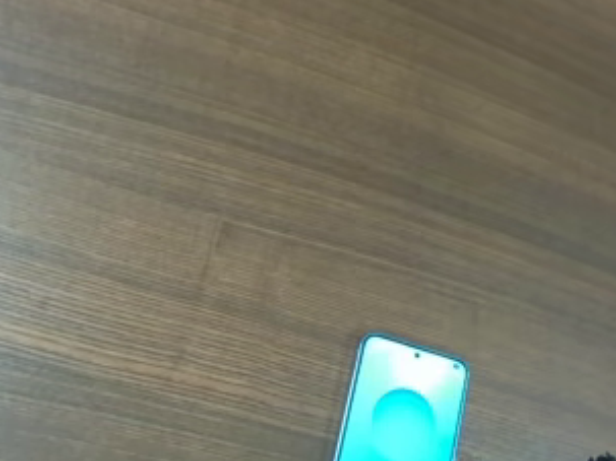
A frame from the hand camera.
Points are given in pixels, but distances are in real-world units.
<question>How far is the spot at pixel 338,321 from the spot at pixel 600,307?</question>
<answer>~0.192 meters.</answer>
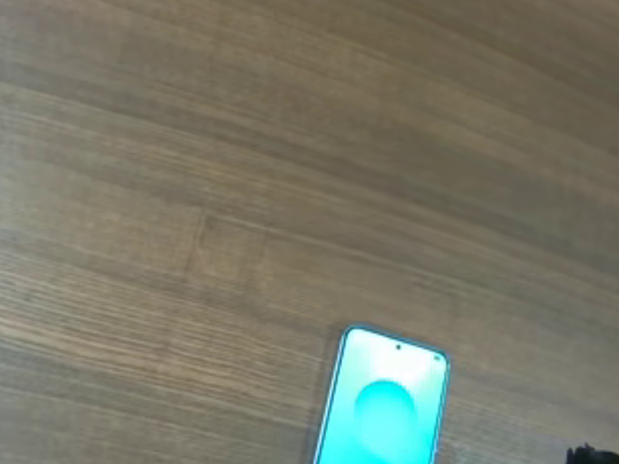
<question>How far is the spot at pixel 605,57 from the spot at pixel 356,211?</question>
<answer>~0.261 meters.</answer>
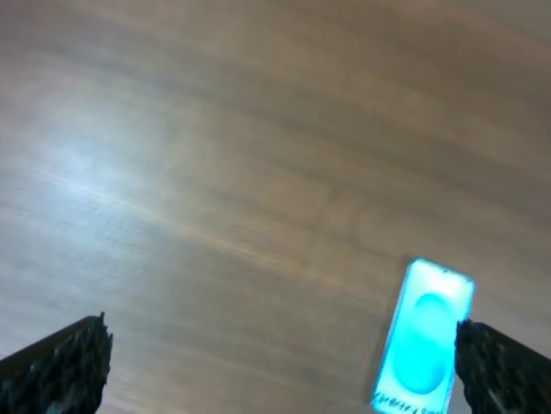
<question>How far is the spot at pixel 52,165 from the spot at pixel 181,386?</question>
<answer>~0.236 meters.</answer>
